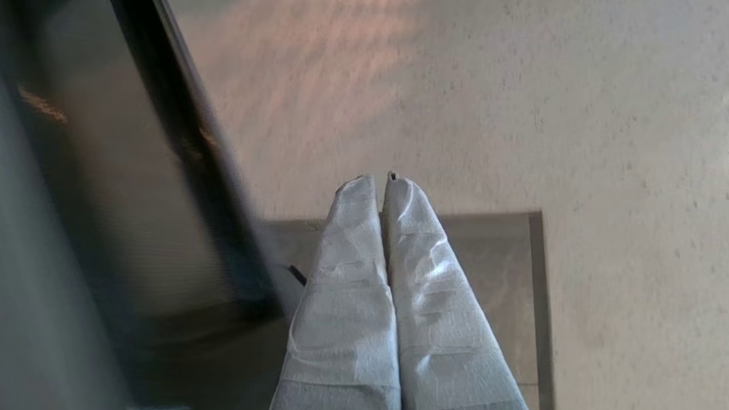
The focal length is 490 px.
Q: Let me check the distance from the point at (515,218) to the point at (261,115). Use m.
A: Around 0.225 m.
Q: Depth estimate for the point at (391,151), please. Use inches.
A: The depth is 15.7 in.
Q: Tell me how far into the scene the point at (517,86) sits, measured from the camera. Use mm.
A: It's about 399 mm away.
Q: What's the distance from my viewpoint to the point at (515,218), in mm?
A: Close to 390 mm.
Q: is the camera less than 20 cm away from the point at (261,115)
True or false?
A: False
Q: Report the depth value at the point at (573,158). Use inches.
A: Looks like 15.4 in.
